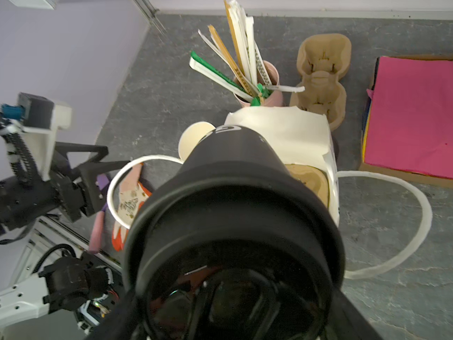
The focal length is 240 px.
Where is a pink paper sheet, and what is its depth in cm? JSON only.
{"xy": [444, 107], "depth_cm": 40.2}
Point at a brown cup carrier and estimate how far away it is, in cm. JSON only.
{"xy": [323, 60], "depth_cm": 52.6}
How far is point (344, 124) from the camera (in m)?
0.499
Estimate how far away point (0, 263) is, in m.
0.660
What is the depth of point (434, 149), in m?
0.389
